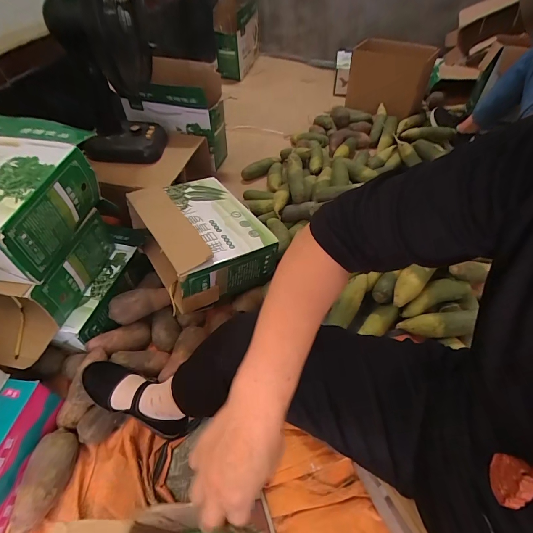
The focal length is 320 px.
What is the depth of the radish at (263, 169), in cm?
129.6
